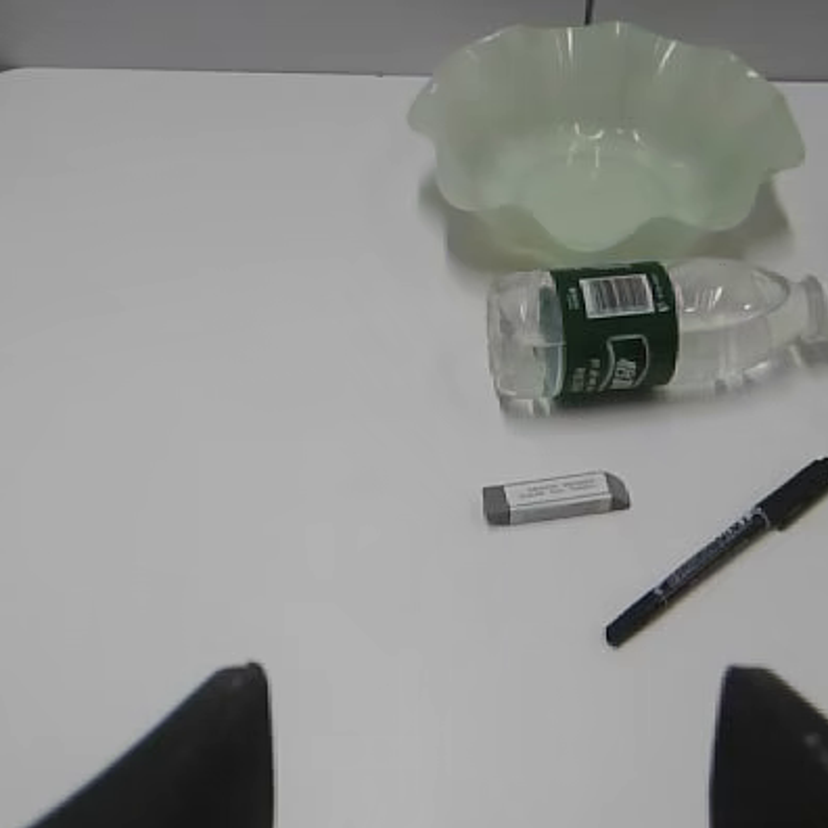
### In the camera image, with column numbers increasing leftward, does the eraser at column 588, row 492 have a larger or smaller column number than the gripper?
smaller

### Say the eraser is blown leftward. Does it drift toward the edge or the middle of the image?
the middle

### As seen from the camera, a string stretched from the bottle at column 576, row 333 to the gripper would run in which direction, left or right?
left

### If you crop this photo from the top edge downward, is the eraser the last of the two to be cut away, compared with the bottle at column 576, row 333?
yes

